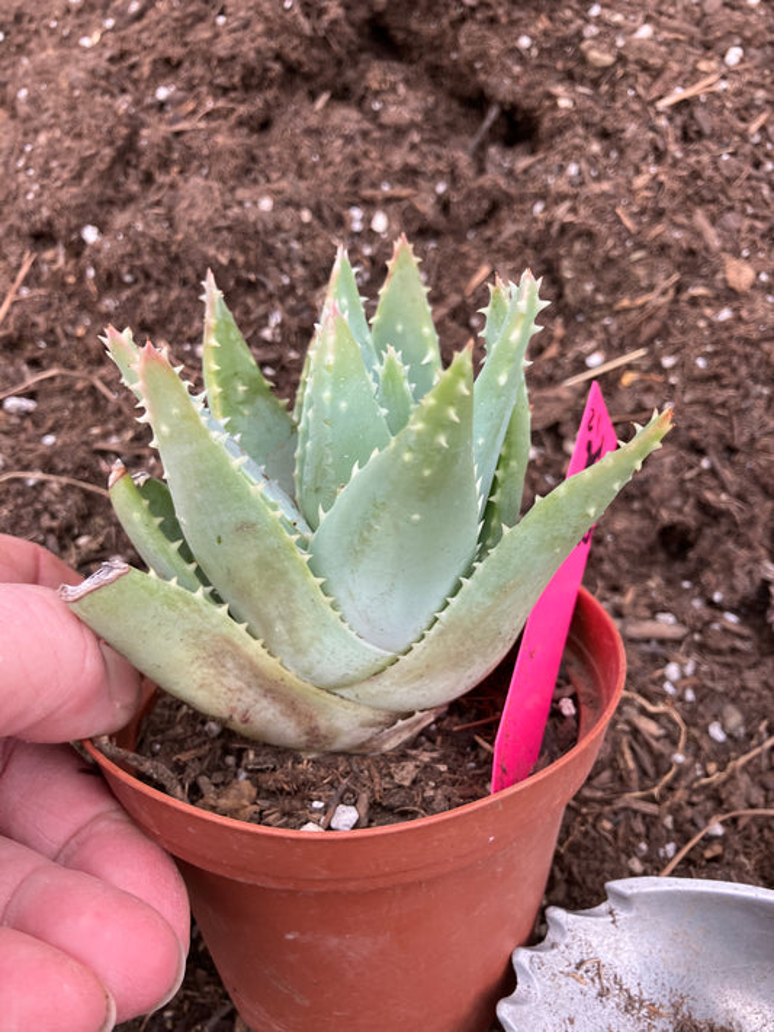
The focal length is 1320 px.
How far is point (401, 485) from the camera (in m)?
0.198
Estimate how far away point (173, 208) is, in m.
0.329
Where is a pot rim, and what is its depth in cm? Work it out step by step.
Location: (400, 826)
Edges: (108, 774), (604, 726)
Apparent size = sqrt((604 - 108)^2 + (774 - 726)^2) = 498 px
True size ≈ 8.2 cm
Distance from the camera = focal length * true size / apparent size = 1320 * 8.2 / 498 = 21.7 cm
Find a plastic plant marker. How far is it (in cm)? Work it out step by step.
Location: (548, 627)
Edges: (507, 787), (597, 383)
Apparent size = sqrt((597 - 507)^2 + (787 - 383)^2) = 414 px
True size ≈ 7.1 cm
Distance from the camera = focal length * true size / apparent size = 1320 * 7.1 / 414 = 22.6 cm
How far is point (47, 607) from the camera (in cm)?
20.6
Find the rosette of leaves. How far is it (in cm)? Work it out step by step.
Location: (341, 517)
Edges: (132, 661), (668, 412)
Apparent size = sqrt((668 - 132)^2 + (661 - 412)^2) = 591 px
True size ≈ 9.5 cm
Distance from the camera = focal length * true size / apparent size = 1320 * 9.5 / 591 = 21.2 cm
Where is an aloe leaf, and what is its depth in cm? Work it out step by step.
Location: (246, 540)
Edges: (138, 363), (339, 680)
Apparent size = sqrt((339 - 138)^2 + (680 - 363)^2) = 375 px
True size ≈ 5.8 cm
Distance from the camera = focal length * true size / apparent size = 1320 * 5.8 / 375 = 20.4 cm
